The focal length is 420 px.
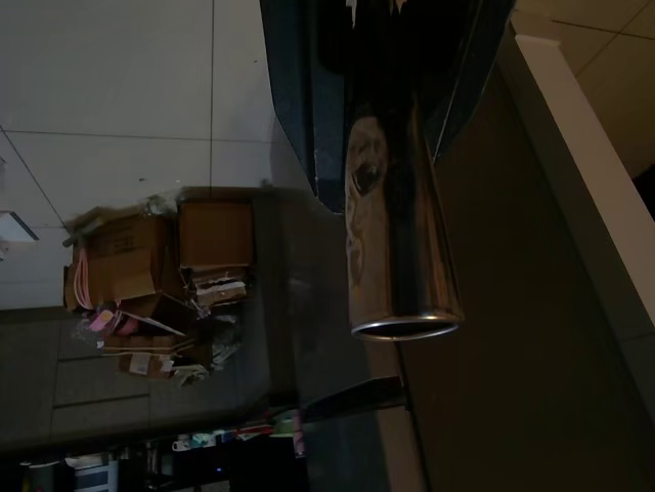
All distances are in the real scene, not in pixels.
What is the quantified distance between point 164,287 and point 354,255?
1267 millimetres

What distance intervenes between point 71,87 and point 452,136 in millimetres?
1019

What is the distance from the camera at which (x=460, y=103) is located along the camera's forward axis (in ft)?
0.246

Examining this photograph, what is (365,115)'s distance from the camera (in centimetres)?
6.7

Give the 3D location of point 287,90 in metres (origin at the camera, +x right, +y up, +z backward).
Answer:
(-0.007, 0.026, -0.070)

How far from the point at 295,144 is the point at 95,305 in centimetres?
130.2

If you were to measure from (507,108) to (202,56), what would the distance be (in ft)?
2.108

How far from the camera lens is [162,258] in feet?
4.072

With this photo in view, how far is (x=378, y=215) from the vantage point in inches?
2.55

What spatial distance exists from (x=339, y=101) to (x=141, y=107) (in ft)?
3.296

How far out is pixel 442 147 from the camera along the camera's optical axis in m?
0.081

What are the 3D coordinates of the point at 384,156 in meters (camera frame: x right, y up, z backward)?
(0.009, 0.013, -0.065)

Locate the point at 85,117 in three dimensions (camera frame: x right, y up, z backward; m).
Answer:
(-0.546, 0.279, -0.931)

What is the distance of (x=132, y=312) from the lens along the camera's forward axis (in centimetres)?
120.2

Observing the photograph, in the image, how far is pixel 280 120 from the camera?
0.074m

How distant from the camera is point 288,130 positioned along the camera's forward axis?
76 millimetres

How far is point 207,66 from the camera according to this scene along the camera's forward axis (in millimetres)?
886
